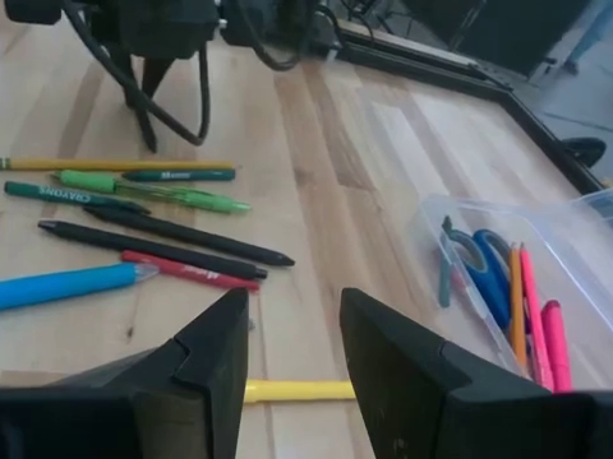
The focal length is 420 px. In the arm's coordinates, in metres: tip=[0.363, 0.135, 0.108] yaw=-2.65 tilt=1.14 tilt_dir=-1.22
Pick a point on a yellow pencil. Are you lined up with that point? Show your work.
Yellow pencil: at (293, 390)
Going straight down, the gripper lands at: (201, 444)
Gap right in the image ≈ 0.045 m
Gap up in the image ≈ 0.029 m
Image right, in the arm's axes = (cos(yaw), sin(yaw)) = (cos(-2.65), sin(-2.65)) = (-0.882, -0.472)
Image up, in the arm's axes = (-sin(yaw), cos(yaw)) = (0.472, -0.882)
Move = gap right × image right + gap up × image up = 0.045 × (-0.882, -0.472) + 0.029 × (0.472, -0.882) = (-0.026, -0.047) m
New position = tip + move = (0.363, 0.135) + (-0.026, -0.047) = (0.337, 0.088) m
Length of the move = √((-0.026)² + (-0.047)²) = 0.054 m
Lined up (within 0.02 m)? 0.054 ≥ 0.02, so no
